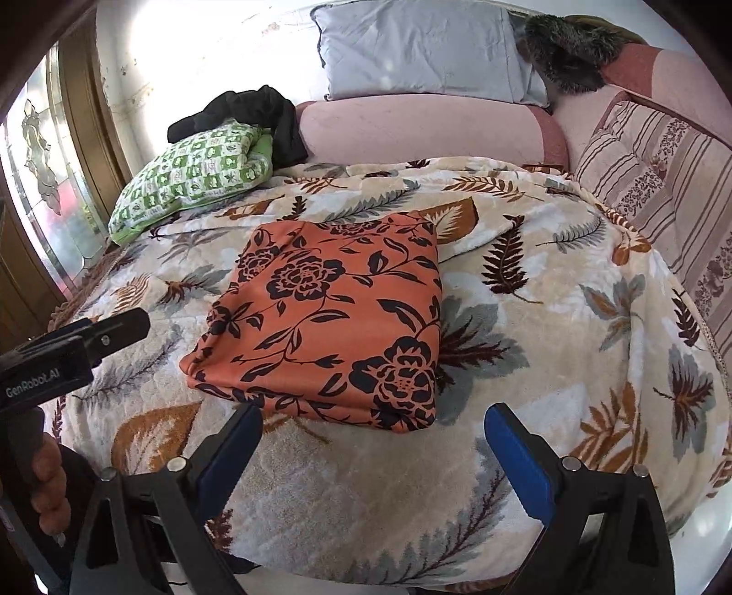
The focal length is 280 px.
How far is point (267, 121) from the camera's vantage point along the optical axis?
0.582 meters

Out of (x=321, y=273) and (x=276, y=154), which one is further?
(x=276, y=154)

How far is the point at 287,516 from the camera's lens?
17.2 centimetres

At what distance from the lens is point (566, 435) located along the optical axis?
0.181 metres

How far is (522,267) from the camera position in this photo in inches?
13.11

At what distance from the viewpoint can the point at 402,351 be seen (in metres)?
0.212

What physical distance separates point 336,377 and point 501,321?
0.187 m

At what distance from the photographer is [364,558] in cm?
15.1

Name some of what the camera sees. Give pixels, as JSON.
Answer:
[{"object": "window", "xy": [41, 182]}]

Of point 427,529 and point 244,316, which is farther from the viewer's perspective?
point 244,316

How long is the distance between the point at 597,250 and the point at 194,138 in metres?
0.919

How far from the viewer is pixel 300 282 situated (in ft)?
0.920

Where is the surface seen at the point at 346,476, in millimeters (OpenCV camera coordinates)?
(-19, 116, 190)

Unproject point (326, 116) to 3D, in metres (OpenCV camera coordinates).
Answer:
(-0.113, -0.526, 0.567)

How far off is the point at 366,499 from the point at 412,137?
69.6cm

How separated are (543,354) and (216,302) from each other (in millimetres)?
333

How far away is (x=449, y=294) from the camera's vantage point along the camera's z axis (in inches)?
12.21

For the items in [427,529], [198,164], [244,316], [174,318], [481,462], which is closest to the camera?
[427,529]
